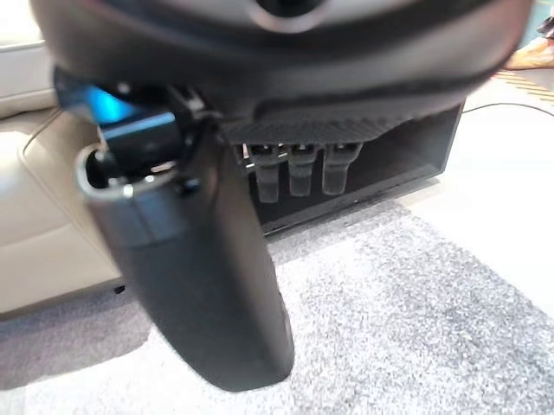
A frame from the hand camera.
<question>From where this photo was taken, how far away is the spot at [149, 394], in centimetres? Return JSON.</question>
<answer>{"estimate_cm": 40}</answer>
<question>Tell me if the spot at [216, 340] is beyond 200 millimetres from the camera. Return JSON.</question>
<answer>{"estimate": false}</answer>
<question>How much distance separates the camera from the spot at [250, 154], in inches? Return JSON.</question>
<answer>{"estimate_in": 4}</answer>
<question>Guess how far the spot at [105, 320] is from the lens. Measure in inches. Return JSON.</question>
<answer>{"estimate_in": 21}</answer>
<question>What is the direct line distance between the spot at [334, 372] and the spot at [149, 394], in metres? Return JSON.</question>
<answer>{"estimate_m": 0.29}</answer>
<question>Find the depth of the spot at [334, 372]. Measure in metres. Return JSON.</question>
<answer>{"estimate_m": 0.38}</answer>
